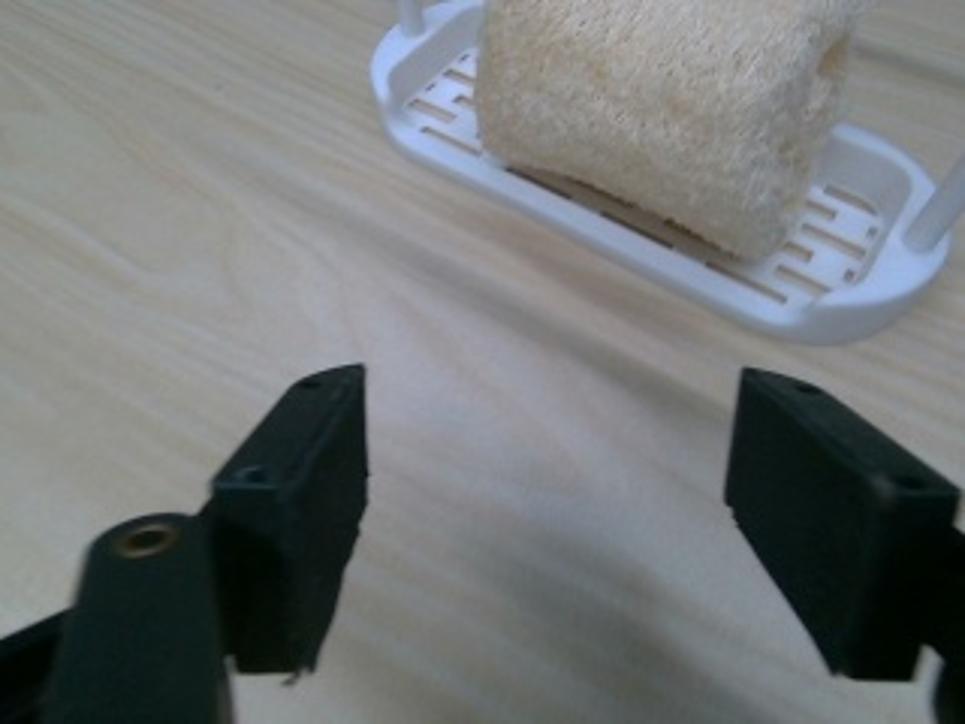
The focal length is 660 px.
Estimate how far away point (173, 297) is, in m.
0.173
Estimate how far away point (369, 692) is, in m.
0.124
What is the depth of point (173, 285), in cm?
17.5
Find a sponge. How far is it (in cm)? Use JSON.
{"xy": [664, 98], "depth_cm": 13.4}
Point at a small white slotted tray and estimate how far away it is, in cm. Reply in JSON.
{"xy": [842, 248], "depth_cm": 17.3}
